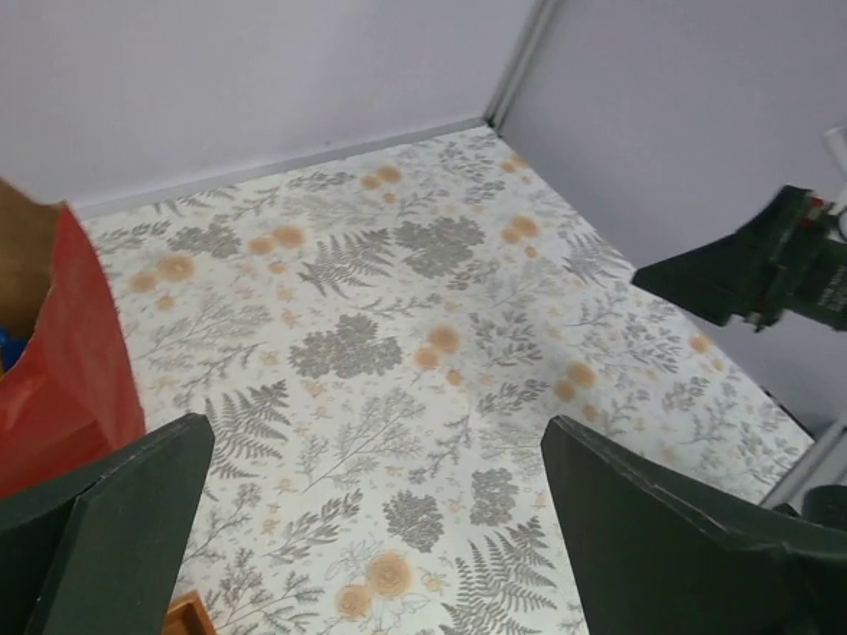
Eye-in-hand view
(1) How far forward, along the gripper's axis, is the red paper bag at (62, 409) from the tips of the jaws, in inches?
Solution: 3.5
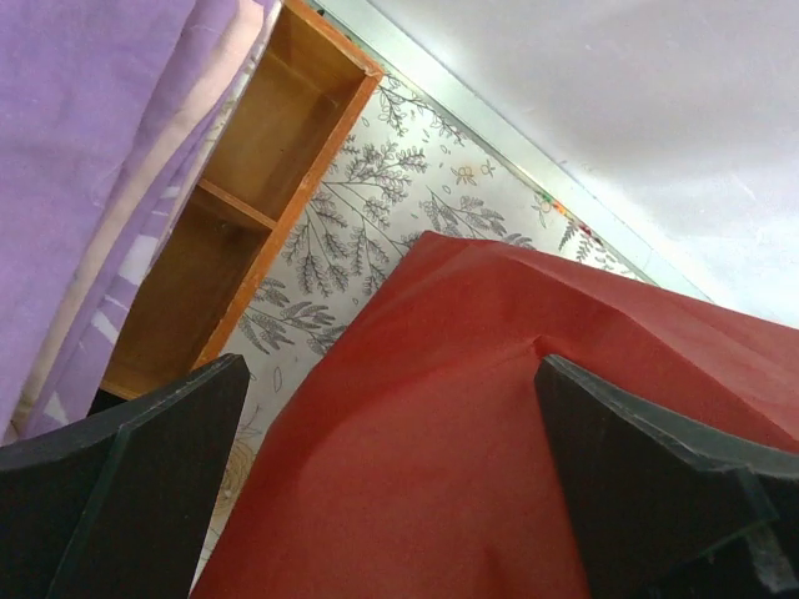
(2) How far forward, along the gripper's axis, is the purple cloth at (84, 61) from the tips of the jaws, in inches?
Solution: 2.8
